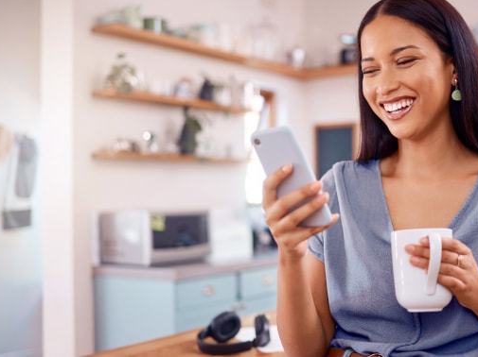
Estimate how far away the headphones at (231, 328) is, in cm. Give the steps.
Opposite edges: (197, 335), (269, 330)
True span ~ 17.4 cm
Span in the image = sqrt((269 - 197)**2 + (335 - 330)**2) = 72 px
Focal length ~ 680 px
Distance from the camera = focal length * true span / span in the image = 680 * 17.4 / 72 = 164.3 cm
